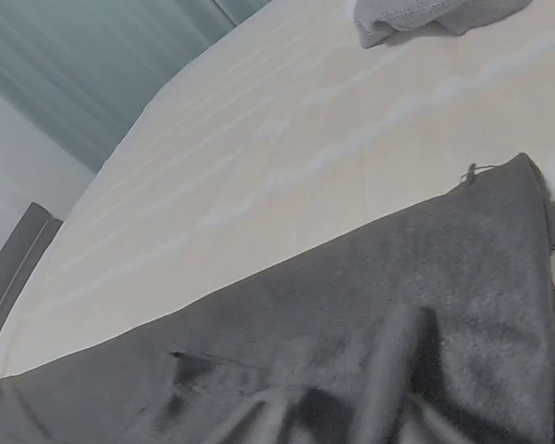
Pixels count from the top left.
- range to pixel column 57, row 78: 187.9cm
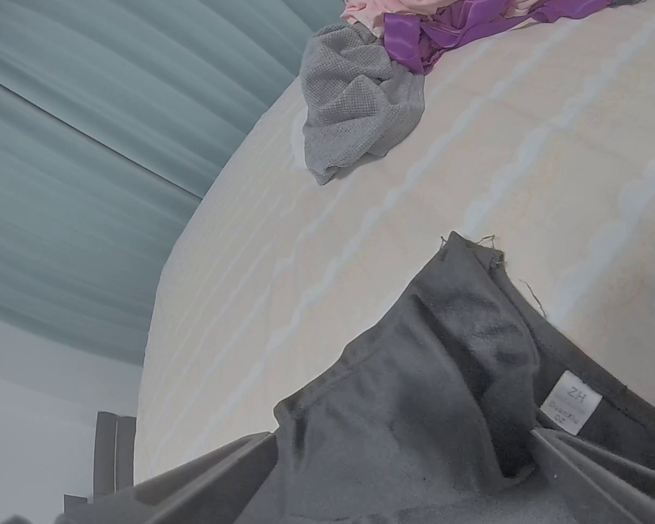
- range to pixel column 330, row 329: 21.6cm
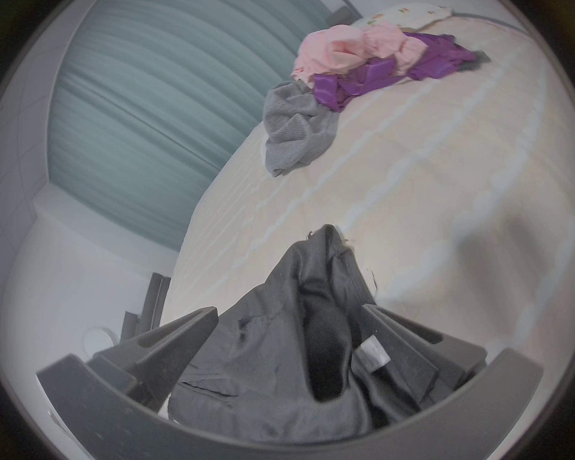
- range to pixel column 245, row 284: 22.5cm
